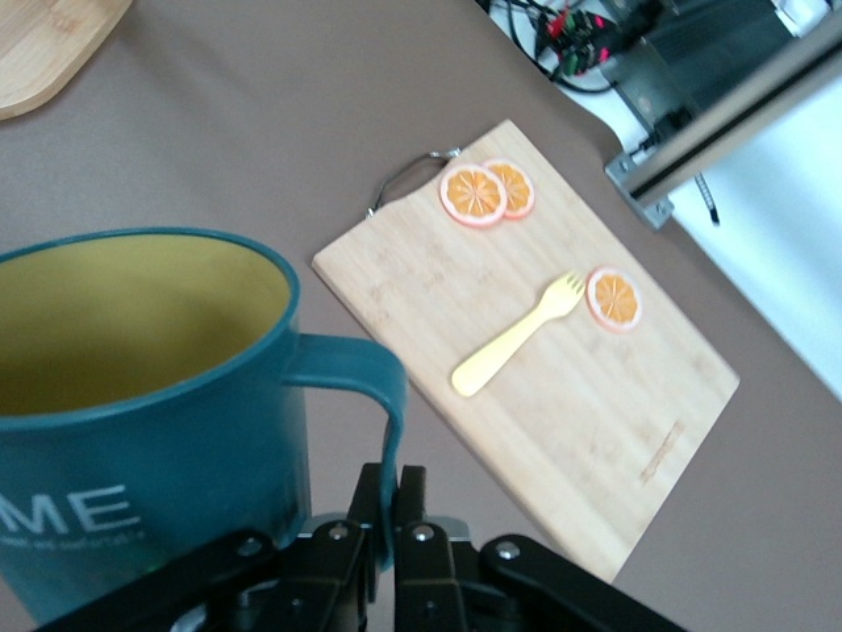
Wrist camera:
**Question:** If this photo were flipped vertically, which side would the cup be on, right or left?
A: left
B: right
**Answer:** A

**Question:** If you read the photo like a line of English text, does the cup come before or after the middle?
A: before
B: after
**Answer:** A

